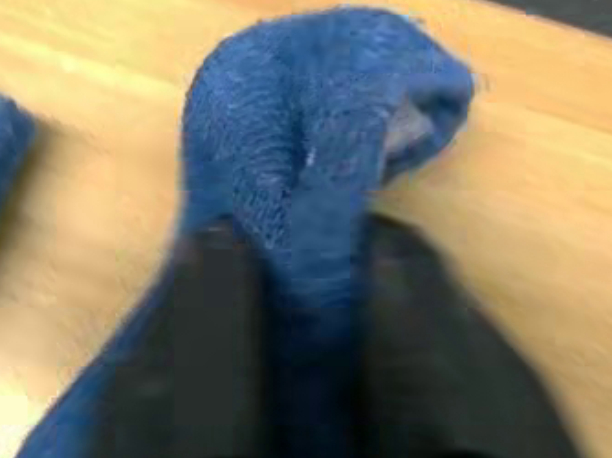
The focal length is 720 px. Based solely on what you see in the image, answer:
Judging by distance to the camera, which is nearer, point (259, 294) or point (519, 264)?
point (259, 294)

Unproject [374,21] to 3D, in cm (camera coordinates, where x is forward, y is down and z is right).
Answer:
(9.6, -2.8, 0.9)

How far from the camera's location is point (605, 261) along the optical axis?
0.372 ft

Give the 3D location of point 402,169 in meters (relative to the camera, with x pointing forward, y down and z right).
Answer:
(0.104, -0.009, 0.014)

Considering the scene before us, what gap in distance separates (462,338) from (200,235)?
38 mm

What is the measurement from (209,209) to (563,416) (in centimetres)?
5.1

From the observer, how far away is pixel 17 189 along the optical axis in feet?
0.34

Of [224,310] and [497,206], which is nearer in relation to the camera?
[224,310]

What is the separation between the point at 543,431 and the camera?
0.07 meters

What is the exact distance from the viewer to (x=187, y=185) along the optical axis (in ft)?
0.34

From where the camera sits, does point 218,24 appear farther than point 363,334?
Yes

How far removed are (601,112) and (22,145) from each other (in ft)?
0.30

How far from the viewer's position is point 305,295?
0.09 metres

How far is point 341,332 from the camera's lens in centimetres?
8.5

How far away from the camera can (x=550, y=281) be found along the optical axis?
0.11m

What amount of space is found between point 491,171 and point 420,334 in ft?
0.15

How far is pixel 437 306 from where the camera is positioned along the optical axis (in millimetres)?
79

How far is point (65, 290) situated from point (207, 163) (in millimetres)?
28

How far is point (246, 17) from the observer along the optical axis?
0.389ft

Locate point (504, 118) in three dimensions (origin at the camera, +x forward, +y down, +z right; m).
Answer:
(0.117, -0.018, 0.032)

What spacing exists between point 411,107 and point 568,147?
3.3 cm
